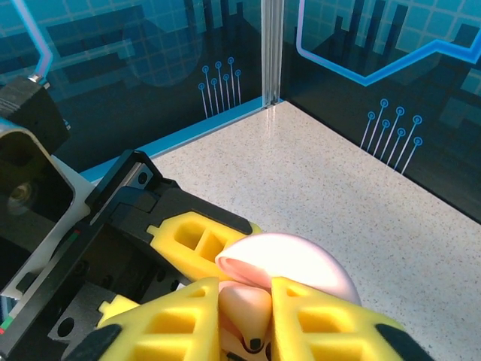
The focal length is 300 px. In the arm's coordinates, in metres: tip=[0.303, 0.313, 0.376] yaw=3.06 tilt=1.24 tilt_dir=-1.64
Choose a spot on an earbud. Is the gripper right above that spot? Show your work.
Earbud: at (244, 311)
Going straight down, the gripper lands at: (245, 292)
Error right in the picture: about 0.000 m
Error up in the picture: about -0.007 m
Picture right, in the arm's axes = (cos(yaw), sin(yaw)) = (cos(3.06), sin(3.06)) = (-0.997, 0.082)
Picture up, in the arm's axes = (-sin(yaw), cos(yaw)) = (-0.082, -0.997)
Move = error right * picture right + error up * picture up = 0.000 * (-0.997, 0.082) + (-0.007) * (-0.082, -0.997) = (0.001, 0.007) m
Goal = tip + move = (0.303, 0.313) + (0.001, 0.007) = (0.304, 0.320) m
Distance to move = sqrt(0.001^2 + 0.007^2) = 0.007 m
Lined up (within 0.02 m)? 0.007 < 0.02, so yes
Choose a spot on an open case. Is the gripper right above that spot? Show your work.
Open case: at (294, 259)
Going straight down, the gripper lands at: (245, 292)
Error right in the picture: about 0.015 m
Error up in the picture: about 0.004 m
Picture right, in the arm's axes = (cos(yaw), sin(yaw)) = (cos(3.06), sin(3.06)) = (-0.997, 0.082)
Picture up, in the arm's axes = (-sin(yaw), cos(yaw)) = (-0.082, -0.997)
Move = error right * picture right + error up * picture up = 0.015 * (-0.997, 0.082) + 0.004 * (-0.082, -0.997) = (-0.015, -0.003) m
Goal = tip + move = (0.303, 0.313) + (-0.015, -0.003) = (0.288, 0.310) m
Distance to move = sqrt((-0.015)^2 + (-0.003)^2) = 0.015 m
Lined up (within 0.02 m)? 0.015 < 0.02, so yes
